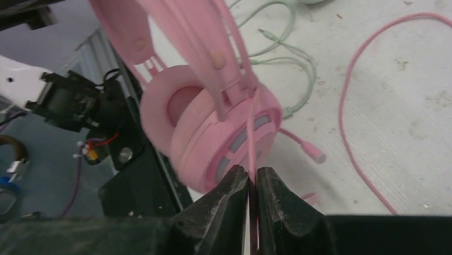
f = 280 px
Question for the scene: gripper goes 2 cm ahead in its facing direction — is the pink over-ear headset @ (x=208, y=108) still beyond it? yes
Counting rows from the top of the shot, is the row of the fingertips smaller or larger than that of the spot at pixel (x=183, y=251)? smaller
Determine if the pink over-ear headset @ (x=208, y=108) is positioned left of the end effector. yes
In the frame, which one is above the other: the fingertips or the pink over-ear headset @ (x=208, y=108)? the pink over-ear headset @ (x=208, y=108)
